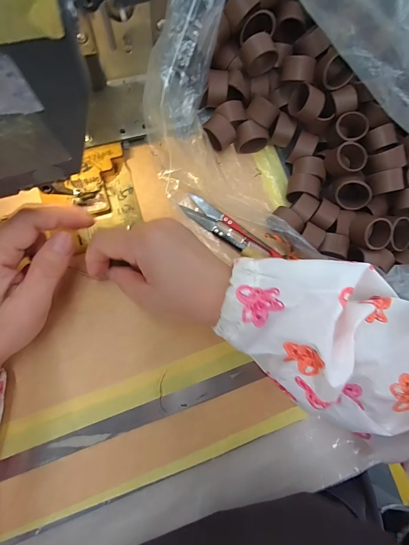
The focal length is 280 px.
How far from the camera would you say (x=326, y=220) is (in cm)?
24.8

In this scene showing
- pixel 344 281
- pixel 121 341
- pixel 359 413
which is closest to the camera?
pixel 344 281

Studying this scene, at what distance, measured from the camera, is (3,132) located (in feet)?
0.31

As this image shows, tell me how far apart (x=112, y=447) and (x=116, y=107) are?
0.940ft

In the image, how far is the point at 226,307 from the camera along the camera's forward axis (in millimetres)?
174

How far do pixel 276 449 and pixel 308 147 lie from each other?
27.2 cm

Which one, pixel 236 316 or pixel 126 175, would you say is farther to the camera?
pixel 126 175

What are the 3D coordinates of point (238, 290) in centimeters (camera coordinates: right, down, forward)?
(2.1, 1.1, 17.3)

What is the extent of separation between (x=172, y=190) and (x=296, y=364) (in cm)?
18.0

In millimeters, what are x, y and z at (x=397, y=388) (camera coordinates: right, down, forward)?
(126, 75, 181)

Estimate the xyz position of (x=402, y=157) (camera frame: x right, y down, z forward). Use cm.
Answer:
(17.0, -9.9, 23.8)

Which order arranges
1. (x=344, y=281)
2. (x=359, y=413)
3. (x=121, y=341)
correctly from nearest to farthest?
(x=344, y=281) < (x=359, y=413) < (x=121, y=341)

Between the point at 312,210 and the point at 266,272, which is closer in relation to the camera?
the point at 266,272

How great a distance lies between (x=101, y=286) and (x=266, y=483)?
222 mm

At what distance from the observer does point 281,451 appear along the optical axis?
0.799 feet

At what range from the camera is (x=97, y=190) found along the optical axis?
24.2cm

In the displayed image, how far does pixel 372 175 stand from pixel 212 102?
16.0cm

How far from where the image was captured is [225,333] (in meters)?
0.18

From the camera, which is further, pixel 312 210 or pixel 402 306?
pixel 312 210

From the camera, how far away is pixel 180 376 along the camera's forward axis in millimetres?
234

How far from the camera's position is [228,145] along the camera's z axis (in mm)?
272

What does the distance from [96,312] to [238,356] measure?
12.7cm

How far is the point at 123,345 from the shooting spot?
234 millimetres
